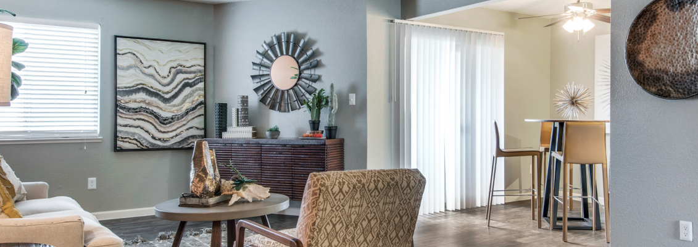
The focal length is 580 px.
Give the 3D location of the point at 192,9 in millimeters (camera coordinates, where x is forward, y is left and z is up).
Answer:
(6051, 1573, 1162)

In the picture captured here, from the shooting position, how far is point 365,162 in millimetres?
5249

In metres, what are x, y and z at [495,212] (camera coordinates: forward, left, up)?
(5.56, -1.45, -0.88)

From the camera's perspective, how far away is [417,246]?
417 centimetres

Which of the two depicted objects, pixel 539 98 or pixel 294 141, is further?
pixel 539 98

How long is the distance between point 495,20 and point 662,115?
10.6 ft

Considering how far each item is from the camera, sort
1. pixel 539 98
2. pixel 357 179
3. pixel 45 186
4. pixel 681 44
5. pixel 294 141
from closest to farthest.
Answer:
1. pixel 357 179
2. pixel 681 44
3. pixel 45 186
4. pixel 294 141
5. pixel 539 98

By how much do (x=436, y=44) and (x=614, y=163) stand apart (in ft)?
8.28

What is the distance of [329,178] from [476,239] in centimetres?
260

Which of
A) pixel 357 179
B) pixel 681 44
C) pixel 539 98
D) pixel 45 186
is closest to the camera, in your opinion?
pixel 357 179

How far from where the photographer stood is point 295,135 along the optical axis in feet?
18.5

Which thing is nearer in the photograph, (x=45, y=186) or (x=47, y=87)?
(x=45, y=186)

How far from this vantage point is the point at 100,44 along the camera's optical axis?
5.59 m

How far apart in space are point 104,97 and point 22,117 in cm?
66

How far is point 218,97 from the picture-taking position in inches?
241

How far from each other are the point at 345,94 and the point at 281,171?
91 centimetres

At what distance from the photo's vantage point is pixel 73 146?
5512 millimetres

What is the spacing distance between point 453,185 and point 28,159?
3839 mm

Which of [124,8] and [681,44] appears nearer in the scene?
[681,44]

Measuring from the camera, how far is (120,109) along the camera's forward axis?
5660 mm

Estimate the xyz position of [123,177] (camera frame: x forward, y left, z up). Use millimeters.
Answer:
(5721, 2108, -506)

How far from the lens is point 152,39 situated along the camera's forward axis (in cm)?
580

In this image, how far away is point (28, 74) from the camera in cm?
533
